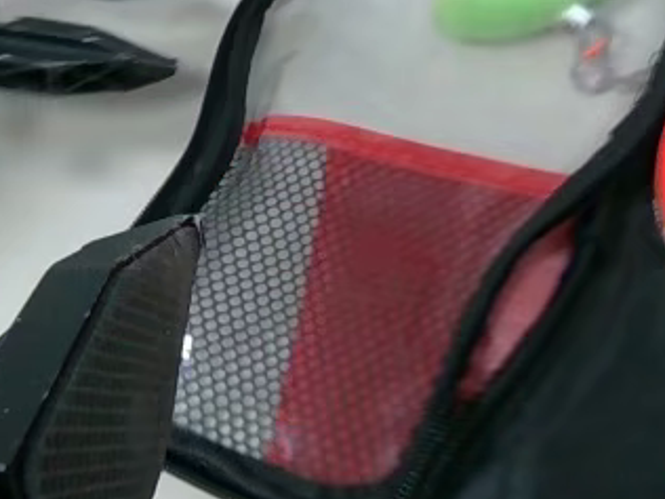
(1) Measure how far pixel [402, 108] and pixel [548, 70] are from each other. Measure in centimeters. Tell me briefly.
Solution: From pixel [402, 108] to pixel [548, 70] it is 5.6 centimeters.
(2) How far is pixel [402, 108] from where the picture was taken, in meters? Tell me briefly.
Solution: From where the picture was taken, pixel [402, 108] is about 0.308 meters away.
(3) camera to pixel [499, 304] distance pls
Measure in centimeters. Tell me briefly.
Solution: Pixel [499, 304] appears at a camera distance of 24.5 centimeters.
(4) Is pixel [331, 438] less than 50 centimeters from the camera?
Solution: yes
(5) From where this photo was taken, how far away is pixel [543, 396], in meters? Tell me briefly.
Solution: The camera is separated from pixel [543, 396] by 0.225 meters.
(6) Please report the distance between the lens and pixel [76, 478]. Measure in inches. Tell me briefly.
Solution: Relative to the camera, pixel [76, 478] sits at a depth of 2.8 inches.
